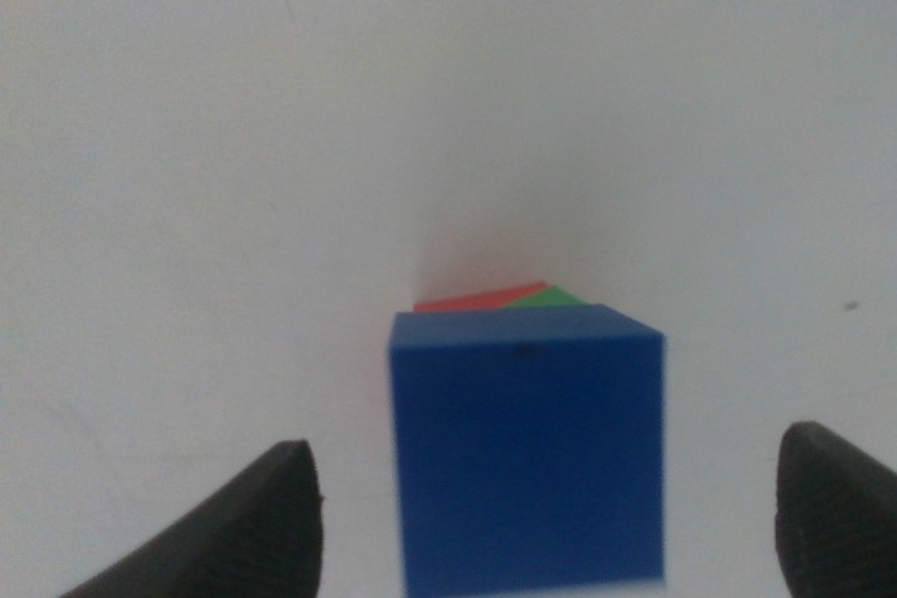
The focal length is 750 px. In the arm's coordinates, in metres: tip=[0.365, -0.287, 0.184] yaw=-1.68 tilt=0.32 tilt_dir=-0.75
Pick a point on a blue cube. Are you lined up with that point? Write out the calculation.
Blue cube: at (529, 384)
Spot straight below the gripper: (519, 434)
Gap right in the picture ~ 0.002 m
Gap up in the picture ~ 0.010 m
Picture right, in the arm's axes = (cos(yaw), sin(yaw)) = (cos(-1.68), sin(-1.68)) = (-0.109, -0.994)
Picture up, in the arm's axes = (-sin(yaw), cos(yaw)) = (0.994, -0.109)
Move = gap right * picture right + gap up * picture up = 0.002 * (-0.109, -0.994) + 0.010 * (0.994, -0.109) = (0.010, -0.003) m
Target = tip + move = (0.365, -0.287) + (0.010, -0.003) = (0.375, -0.290) m
Distance to move = sqrt(0.010**2 + (-0.003)**2) = 0.010 m
Lined up (within 0.02 m)? 0.010 < 0.02, so yes
